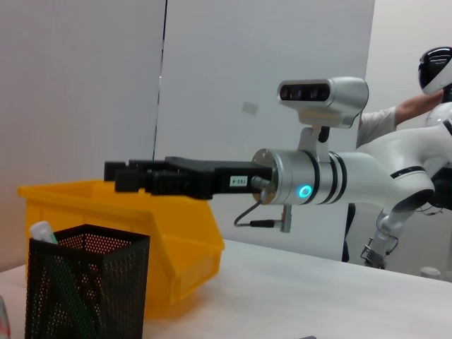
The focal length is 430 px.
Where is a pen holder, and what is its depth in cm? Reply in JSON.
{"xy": [87, 282], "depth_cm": 33.0}
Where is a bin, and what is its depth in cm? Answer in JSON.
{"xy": [187, 245], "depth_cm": 57.1}
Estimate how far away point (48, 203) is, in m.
0.50
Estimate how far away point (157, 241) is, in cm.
44.3
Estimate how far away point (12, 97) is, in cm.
56.0
